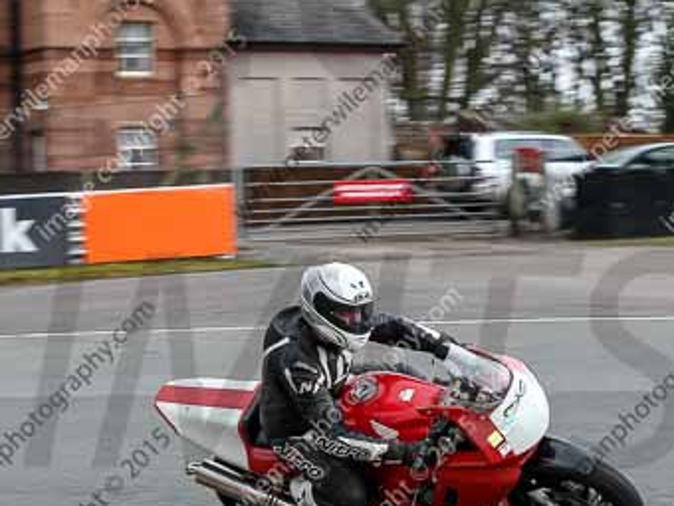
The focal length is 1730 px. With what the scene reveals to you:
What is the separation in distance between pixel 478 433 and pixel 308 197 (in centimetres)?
2621

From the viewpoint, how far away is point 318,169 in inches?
1363

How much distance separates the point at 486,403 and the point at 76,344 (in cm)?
1070

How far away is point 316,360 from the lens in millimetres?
8348

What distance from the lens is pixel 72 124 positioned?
38.0 meters

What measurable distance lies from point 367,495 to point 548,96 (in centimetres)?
4596

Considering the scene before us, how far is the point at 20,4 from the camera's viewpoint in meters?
44.8

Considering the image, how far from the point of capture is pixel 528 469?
8261 mm

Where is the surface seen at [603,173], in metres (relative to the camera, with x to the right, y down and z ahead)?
(4.37, -1.30, 28.58)

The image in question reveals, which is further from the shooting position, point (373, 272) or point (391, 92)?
point (391, 92)

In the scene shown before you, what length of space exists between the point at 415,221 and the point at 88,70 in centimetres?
1395

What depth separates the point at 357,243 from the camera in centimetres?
3048

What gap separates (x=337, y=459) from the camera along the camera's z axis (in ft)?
27.8

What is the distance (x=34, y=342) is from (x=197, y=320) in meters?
2.25

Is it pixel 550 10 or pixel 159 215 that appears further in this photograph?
pixel 550 10

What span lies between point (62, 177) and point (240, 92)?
1207 centimetres

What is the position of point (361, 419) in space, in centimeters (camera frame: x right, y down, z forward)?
(12, 81, 840)

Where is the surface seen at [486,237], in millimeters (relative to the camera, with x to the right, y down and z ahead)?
(2671, -281, 31065)

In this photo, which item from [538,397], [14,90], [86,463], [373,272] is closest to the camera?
[538,397]

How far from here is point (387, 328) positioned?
8477 mm

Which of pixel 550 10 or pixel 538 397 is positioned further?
pixel 550 10

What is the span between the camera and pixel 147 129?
117ft

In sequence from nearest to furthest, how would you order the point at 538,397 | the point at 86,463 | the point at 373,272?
the point at 538,397 < the point at 86,463 < the point at 373,272
